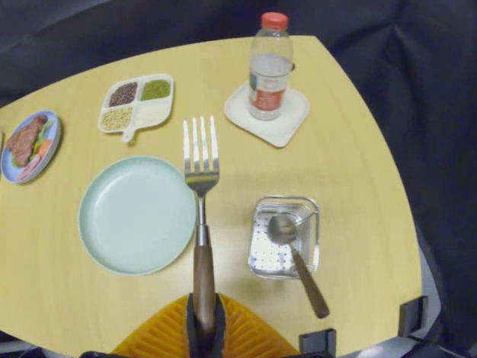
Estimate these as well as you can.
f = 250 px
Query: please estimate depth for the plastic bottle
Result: 11.0 inches
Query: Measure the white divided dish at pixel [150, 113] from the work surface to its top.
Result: 0.6 inches
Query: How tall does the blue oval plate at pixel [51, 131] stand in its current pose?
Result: 1.5 inches
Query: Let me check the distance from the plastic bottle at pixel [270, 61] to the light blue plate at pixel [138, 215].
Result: 12.9 inches
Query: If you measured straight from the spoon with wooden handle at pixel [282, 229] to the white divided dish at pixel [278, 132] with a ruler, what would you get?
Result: 7.7 inches
